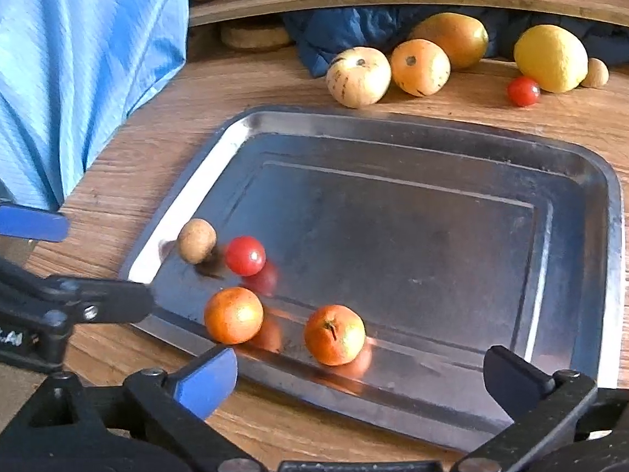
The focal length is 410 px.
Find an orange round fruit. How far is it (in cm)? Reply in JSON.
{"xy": [420, 66], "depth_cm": 28.4}
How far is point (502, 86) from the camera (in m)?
0.306
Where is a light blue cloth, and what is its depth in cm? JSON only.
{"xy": [54, 27], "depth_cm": 25.9}
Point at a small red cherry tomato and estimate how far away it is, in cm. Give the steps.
Location: (245, 254)
Edge pixels: (242, 236), (247, 277)
Span in pixels = sqrt((247 - 242)**2 + (277 - 236)**2) = 41 px
Physical span ~ 2.4 cm
Distance = focal length * physical span / span in pixels = 410 * 2.4 / 41 = 24.0 cm
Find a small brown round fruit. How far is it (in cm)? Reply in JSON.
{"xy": [196, 240], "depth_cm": 24.1}
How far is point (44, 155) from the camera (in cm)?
32.8
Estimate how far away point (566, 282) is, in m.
0.202
